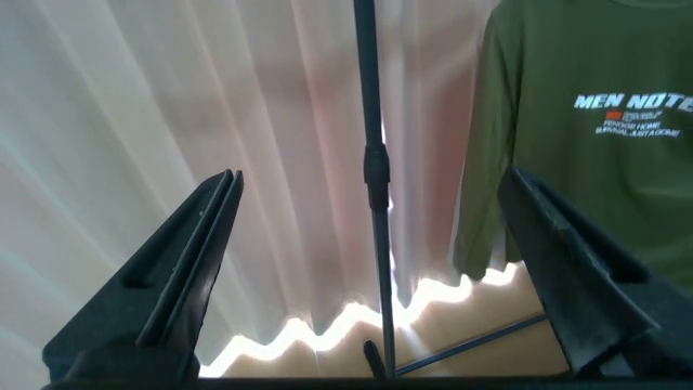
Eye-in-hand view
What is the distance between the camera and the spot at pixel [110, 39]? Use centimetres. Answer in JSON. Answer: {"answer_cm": 52.0}
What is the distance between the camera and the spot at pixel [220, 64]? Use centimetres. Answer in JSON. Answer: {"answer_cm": 61.7}
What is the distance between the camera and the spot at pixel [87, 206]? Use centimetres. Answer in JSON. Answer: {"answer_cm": 66.3}
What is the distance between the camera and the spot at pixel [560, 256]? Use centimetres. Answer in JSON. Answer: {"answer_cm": 9.7}
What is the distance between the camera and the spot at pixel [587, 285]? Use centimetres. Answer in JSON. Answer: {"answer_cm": 8.6}
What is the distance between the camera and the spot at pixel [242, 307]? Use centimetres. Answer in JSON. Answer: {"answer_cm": 97.2}
